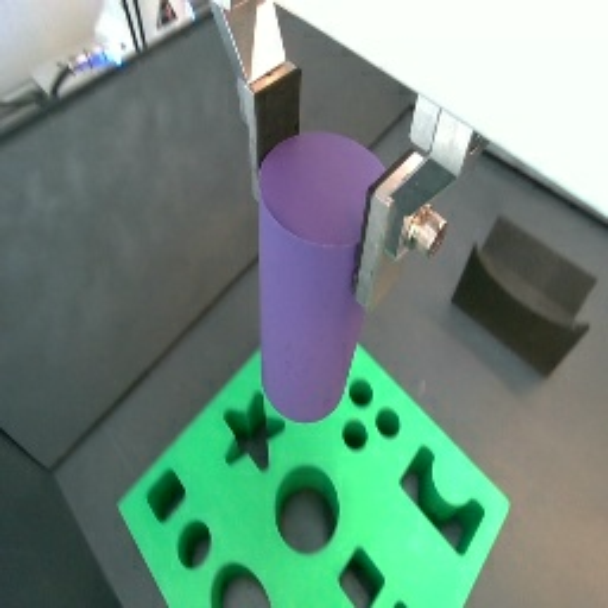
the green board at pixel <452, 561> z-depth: 28.3 cm.
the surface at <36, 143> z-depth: 34.8 cm.
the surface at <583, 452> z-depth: 36.8 cm.
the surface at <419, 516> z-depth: 29.8 cm.
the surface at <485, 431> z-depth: 37.9 cm.
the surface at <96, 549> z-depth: 33.5 cm.
